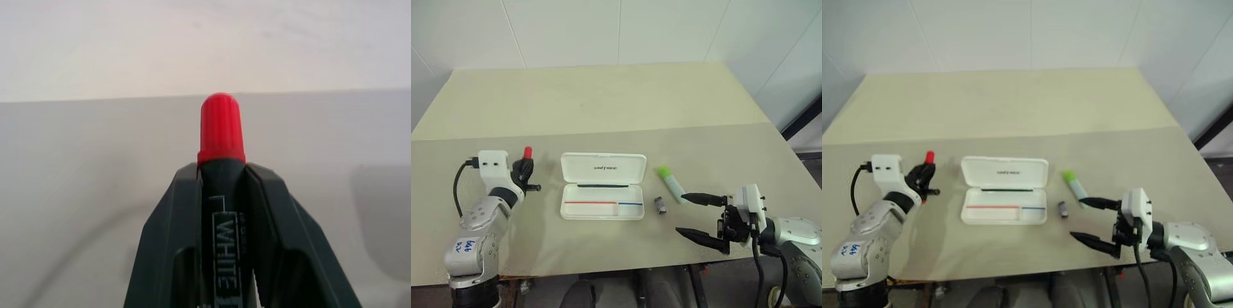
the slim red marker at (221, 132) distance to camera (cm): 9.4
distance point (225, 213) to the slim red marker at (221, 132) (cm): 3.2
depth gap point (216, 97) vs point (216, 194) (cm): 2.2
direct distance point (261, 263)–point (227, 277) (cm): 1.1
